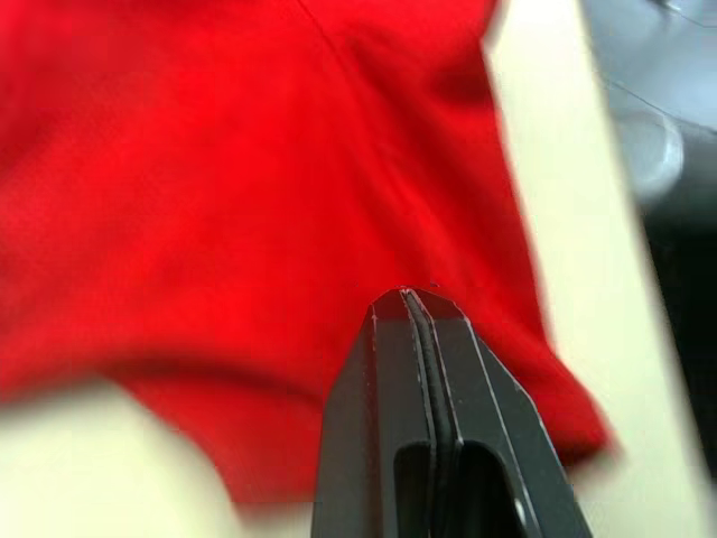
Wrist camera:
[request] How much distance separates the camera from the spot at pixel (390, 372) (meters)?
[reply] 0.065 meters
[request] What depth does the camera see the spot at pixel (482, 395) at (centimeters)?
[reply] 6.2 centimeters
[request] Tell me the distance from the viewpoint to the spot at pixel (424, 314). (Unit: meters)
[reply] 0.076 meters
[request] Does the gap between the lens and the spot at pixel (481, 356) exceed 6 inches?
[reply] no
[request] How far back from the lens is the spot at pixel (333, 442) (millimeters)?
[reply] 60 millimeters
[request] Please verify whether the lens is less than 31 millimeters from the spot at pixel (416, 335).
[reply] no
